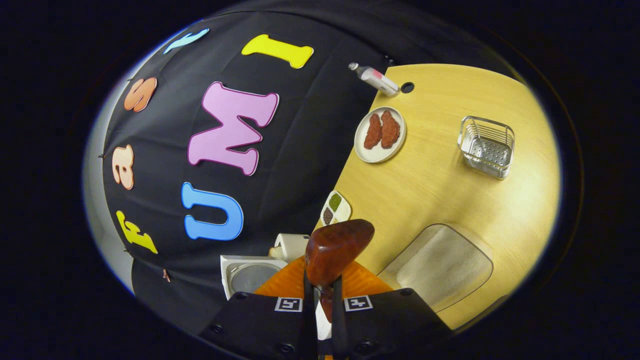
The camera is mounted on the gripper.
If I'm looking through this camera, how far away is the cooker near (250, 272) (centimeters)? Depth: 36.4 centimeters.
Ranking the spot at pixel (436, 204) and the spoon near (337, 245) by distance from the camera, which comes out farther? That's the spot at pixel (436, 204).
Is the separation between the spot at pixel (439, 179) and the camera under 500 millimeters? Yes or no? yes
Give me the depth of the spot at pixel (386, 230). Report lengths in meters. The spot at pixel (386, 230) sits about 0.387 meters away.
